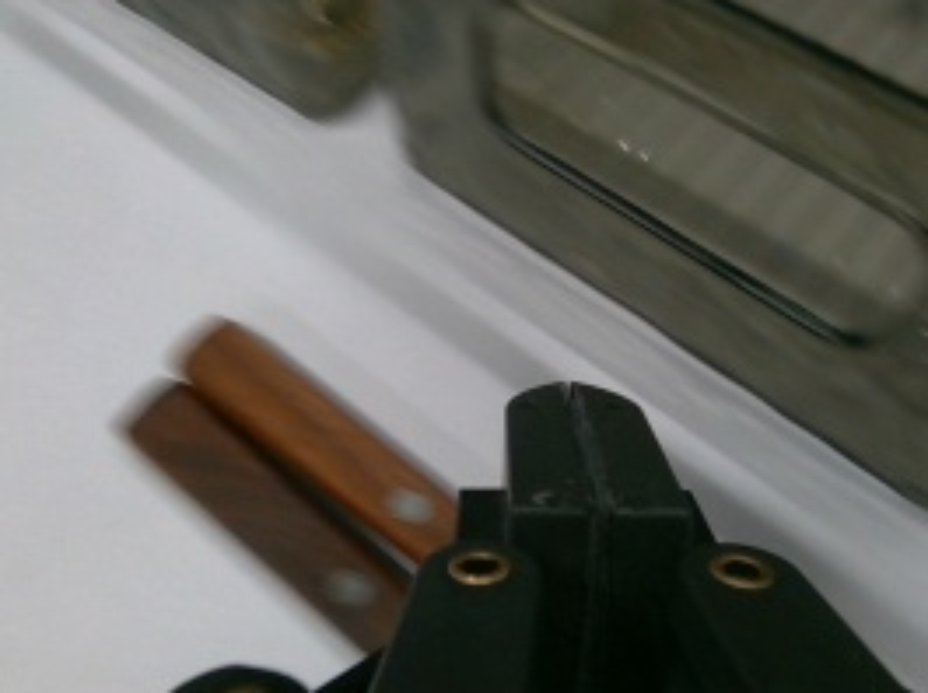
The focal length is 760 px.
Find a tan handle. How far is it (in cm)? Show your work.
Pixel: (260, 393)
Edge pixels: (297, 474), (346, 415)
Size in the image = sqrt((346 - 297)^2 + (474 - 415)^2) = 77 px
Real size: about 1.4 cm
Distance from the camera = focal length * real size / size in the image = 760 * 1.4 / 77 = 13.8 cm
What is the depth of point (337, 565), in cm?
13.5
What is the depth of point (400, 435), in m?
0.154
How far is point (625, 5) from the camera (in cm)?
10.3
